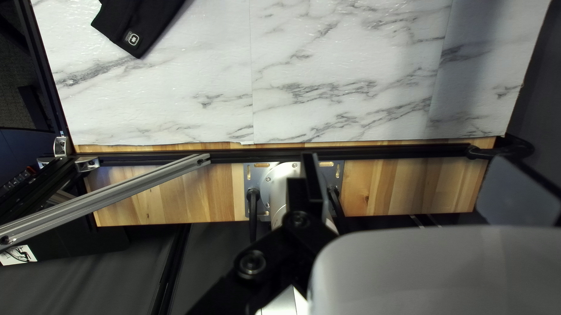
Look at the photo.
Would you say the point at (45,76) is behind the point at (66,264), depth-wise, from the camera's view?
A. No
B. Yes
A
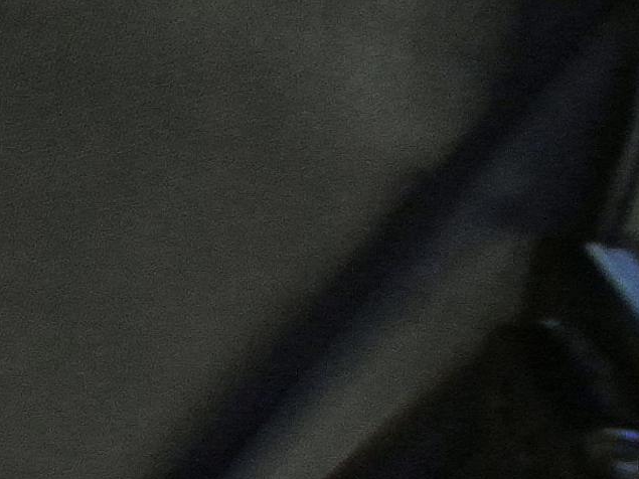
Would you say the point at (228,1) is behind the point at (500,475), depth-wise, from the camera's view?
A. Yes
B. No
A
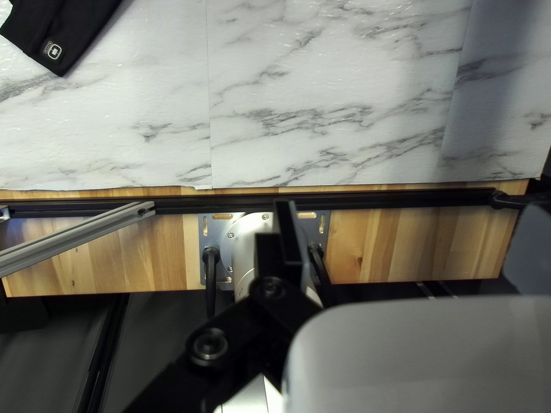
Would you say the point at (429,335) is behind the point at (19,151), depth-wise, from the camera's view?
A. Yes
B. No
B
